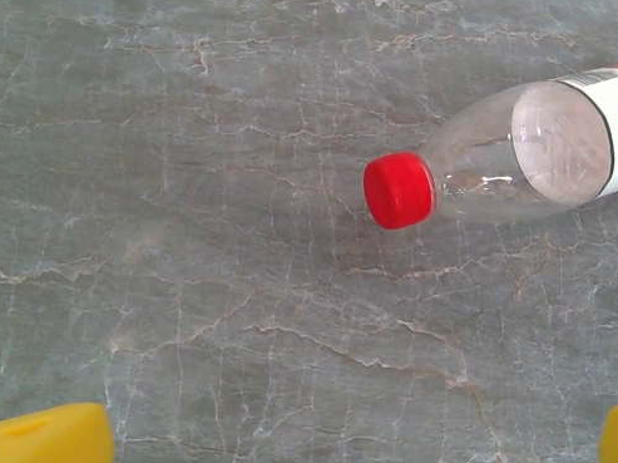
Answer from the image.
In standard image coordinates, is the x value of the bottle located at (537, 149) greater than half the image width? yes
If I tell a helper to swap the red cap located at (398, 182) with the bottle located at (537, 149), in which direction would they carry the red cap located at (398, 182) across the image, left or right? right
